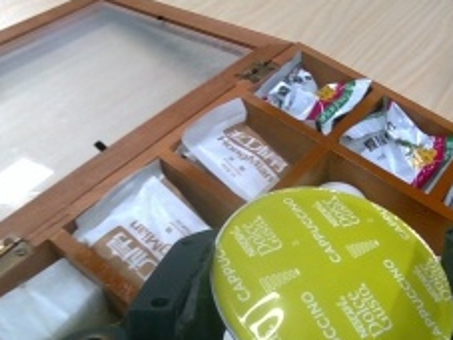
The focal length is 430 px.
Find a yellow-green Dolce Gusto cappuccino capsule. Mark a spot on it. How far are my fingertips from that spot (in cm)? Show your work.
Where the fingertips would meet: pixel (328, 262), depth ~ 11.4 cm
Yellow-green Dolce Gusto cappuccino capsule: pixel (330, 287), depth ~ 9.1 cm
Forward = object depth - fingertip depth = 9.1 - 11.4 = -2.3 cm
Right of the fingertips ~ -0.2 cm
Down from the fingertips ~ 0.4 cm
Straight-line distance = sqrt(forward**2 + right**2 + down**2) = sqrt((-2.3)**2 + (-0.2)**2 + 0.4**2) = 2.3 cm
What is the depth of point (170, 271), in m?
0.08
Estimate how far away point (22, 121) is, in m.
0.28
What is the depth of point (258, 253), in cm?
9.4
